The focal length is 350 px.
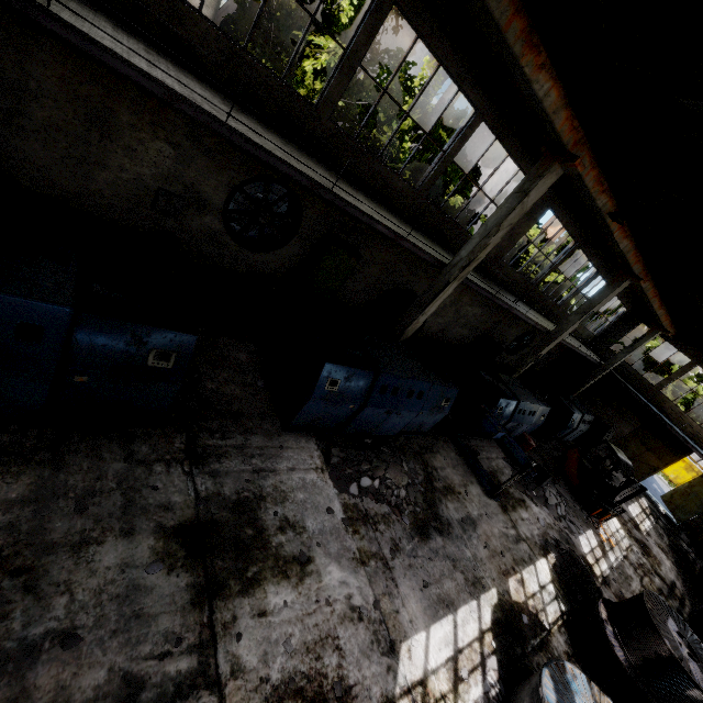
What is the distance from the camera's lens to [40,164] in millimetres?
7219

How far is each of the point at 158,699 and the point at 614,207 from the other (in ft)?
48.0

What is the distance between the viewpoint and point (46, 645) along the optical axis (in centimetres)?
347

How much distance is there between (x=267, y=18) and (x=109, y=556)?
53.6 ft

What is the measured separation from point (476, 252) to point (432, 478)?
634cm

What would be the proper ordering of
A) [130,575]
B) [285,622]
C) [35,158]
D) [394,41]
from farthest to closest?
[394,41]
[35,158]
[285,622]
[130,575]

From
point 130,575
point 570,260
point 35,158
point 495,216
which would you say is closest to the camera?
point 130,575

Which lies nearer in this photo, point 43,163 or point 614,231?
point 43,163

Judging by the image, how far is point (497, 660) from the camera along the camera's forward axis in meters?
6.55

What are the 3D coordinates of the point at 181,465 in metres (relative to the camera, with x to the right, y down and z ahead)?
(-2.69, 1.80, 5.57)

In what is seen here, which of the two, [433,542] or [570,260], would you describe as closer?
[433,542]

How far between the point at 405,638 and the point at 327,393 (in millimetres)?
4352

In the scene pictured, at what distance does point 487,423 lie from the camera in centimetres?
1028

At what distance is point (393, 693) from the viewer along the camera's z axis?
5070 millimetres

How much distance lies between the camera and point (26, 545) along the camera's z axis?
12.7ft

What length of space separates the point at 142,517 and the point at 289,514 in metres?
2.29

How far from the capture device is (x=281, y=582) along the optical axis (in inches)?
206

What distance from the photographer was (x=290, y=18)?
37.2ft

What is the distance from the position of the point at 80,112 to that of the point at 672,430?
29.6 meters

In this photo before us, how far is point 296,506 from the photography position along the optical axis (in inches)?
248

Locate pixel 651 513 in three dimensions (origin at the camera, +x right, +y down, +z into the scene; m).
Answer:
(17.23, 9.29, 20.16)

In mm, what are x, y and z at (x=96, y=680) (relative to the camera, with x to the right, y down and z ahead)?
(-2542, 3274, 3498)

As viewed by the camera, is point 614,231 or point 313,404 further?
point 614,231
